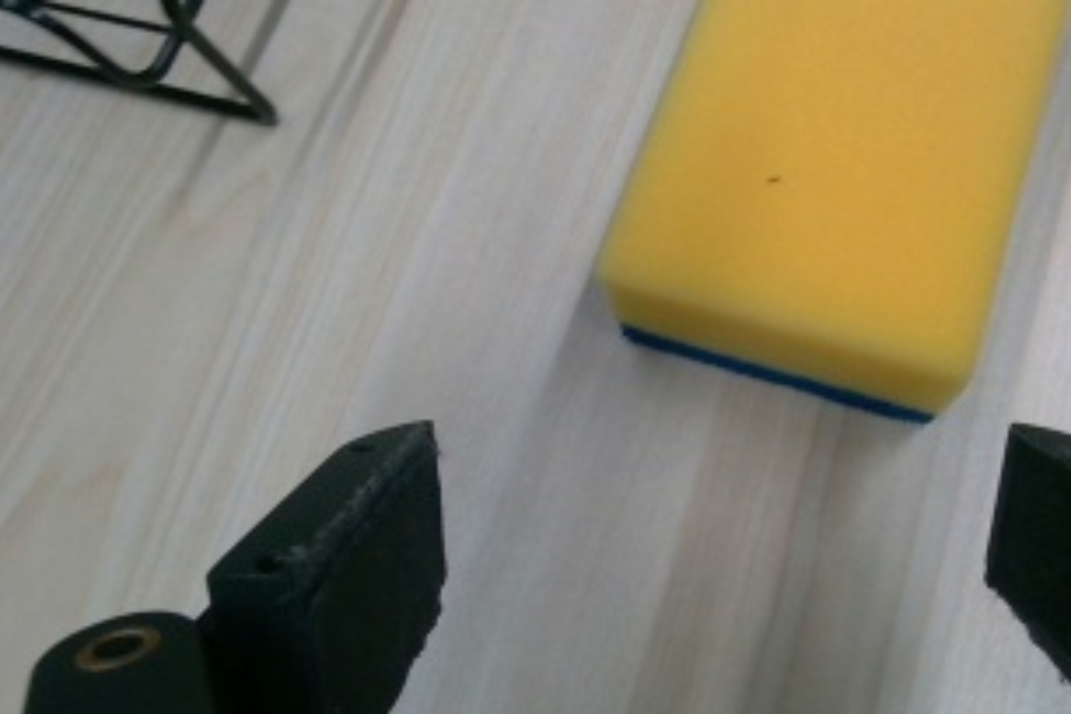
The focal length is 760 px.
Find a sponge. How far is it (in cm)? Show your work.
Position in the image: (838, 187)
Endpoints: (653, 122), (1008, 216)
Apparent size = √((1008 - 653)² + (216 - 122)²) = 367 px
Actual size ≈ 6.7 cm
Depth = focal length × actual size / apparent size = 760 × 6.7 / 367 = 13.9 cm
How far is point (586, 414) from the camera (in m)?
0.168
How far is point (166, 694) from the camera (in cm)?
5.7
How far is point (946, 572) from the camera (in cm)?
15.2
